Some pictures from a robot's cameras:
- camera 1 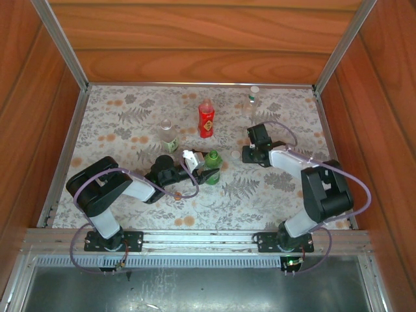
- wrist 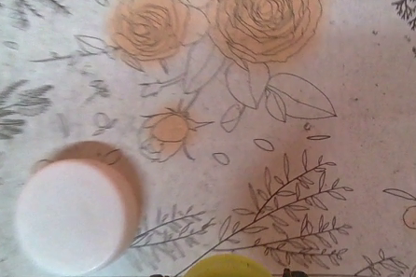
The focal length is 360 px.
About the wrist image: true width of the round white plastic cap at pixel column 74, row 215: 0.041 m
